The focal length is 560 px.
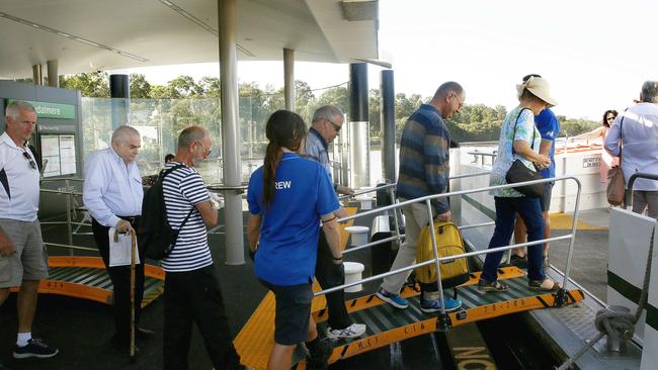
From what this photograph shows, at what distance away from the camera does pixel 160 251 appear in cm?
351

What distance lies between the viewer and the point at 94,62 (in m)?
14.4

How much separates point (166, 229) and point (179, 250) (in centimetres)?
15

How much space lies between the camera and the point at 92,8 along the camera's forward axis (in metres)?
8.64

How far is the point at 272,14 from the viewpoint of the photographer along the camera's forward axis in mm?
9164

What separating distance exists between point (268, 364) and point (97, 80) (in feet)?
145

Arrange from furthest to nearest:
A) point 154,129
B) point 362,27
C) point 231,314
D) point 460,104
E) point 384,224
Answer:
point 154,129 → point 362,27 → point 384,224 → point 231,314 → point 460,104

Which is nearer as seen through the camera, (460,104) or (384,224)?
(460,104)

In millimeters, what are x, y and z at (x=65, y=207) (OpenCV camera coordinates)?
(-6047, 522, 12945)

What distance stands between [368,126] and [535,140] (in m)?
10.4

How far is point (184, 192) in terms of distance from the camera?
11.5 ft

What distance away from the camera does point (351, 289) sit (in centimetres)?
610

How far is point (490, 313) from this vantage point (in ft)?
14.3

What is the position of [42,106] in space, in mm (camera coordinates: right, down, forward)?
(-5735, -1568, 11281)

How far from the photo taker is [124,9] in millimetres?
8766

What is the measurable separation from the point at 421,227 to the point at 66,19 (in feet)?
25.1

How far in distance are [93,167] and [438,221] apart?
2.70 metres

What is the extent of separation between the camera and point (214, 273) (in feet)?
12.1

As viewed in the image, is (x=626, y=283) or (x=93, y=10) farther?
(x=93, y=10)

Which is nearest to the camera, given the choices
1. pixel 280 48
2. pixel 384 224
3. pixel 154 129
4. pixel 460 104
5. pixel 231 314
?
pixel 460 104

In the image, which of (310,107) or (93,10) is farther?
(310,107)

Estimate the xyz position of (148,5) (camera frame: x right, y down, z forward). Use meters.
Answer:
(-2.76, -2.75, 8.63)

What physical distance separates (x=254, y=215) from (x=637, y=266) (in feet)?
7.93
